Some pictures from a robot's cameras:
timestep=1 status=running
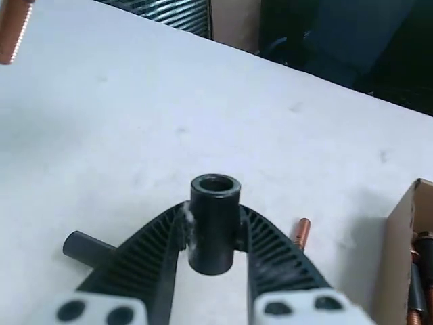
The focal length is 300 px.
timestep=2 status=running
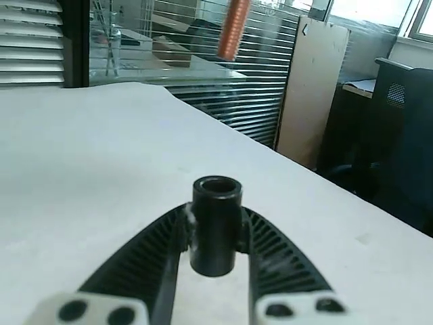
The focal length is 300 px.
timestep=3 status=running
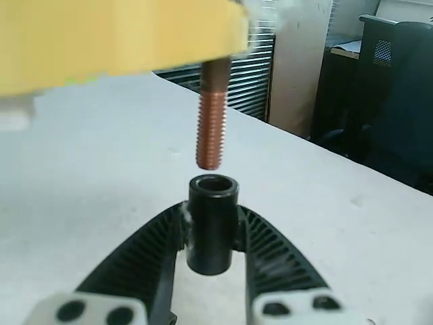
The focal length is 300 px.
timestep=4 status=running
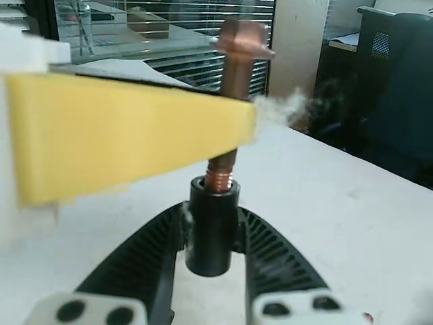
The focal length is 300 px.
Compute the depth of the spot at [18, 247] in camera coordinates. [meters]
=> Approximately 0.252 meters
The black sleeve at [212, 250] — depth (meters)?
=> Approximately 0.123 meters
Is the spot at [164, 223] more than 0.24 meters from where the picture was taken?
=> Nope
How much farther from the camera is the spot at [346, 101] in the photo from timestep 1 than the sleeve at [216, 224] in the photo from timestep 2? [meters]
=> 0.284 meters
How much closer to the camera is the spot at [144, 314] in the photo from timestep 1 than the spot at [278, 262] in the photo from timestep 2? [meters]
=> 0.024 meters
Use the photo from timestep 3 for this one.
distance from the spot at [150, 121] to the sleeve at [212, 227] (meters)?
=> Approximately 0.395 meters
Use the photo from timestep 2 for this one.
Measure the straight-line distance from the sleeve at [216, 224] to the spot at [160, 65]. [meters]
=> Approximately 0.752 meters
